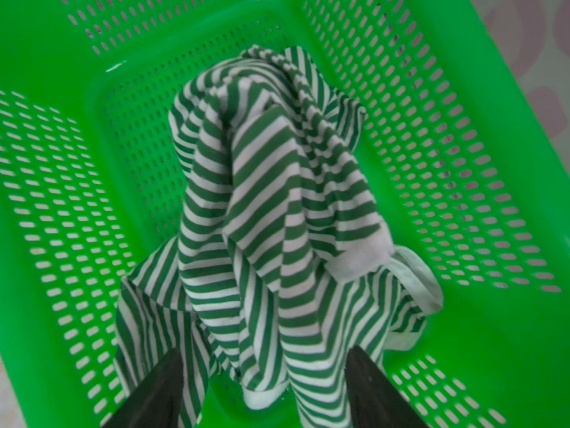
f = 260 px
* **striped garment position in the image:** x=275, y=225
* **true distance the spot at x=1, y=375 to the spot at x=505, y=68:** 38.6 centimetres
